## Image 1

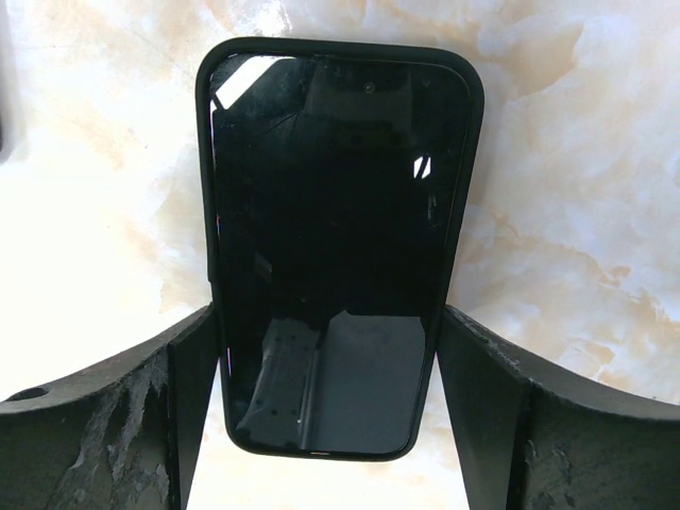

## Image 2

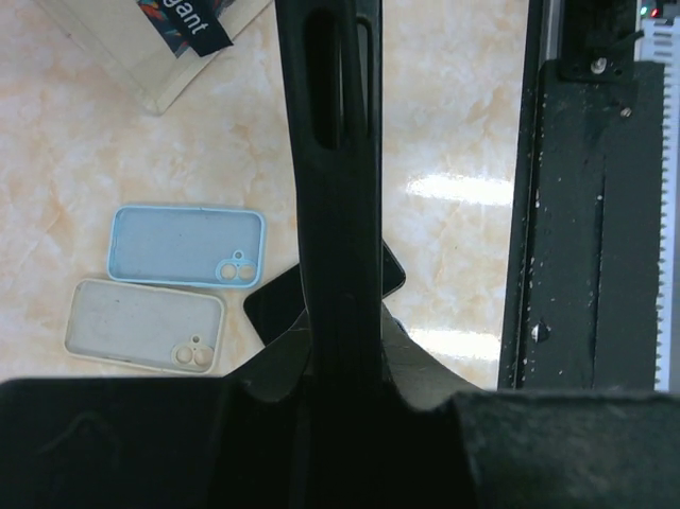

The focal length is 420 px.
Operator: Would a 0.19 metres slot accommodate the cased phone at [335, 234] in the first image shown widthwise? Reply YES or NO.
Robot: YES
